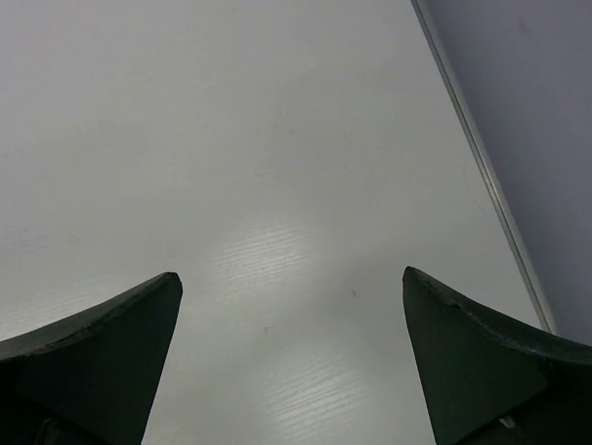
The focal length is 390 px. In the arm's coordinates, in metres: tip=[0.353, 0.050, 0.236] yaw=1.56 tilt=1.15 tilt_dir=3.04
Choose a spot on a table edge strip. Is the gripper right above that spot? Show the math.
Table edge strip: pixel (478, 159)
Going straight down, the gripper lands at: (252, 314)
Gap right in the picture: about 0.255 m
Gap up in the picture: about 0.175 m
Picture right, in the arm's axes = (cos(yaw), sin(yaw)) = (cos(1.56), sin(1.56)) = (0.011, 1.000)
Picture up, in the arm's axes = (-sin(yaw), cos(yaw)) = (-1.000, 0.011)
Move = gap right * picture right + gap up * picture up = 0.255 * (0.011, 1.000) + 0.175 * (-1.000, 0.011) = (-0.172, 0.257) m
Goal = tip + move = (0.353, 0.050) + (-0.172, 0.257) = (0.181, 0.307) m
Length of the move = sqrt((-0.172)^2 + 0.257^2) = 0.309 m
Lined up (within 0.02 m)? 0.309 >= 0.02, so no
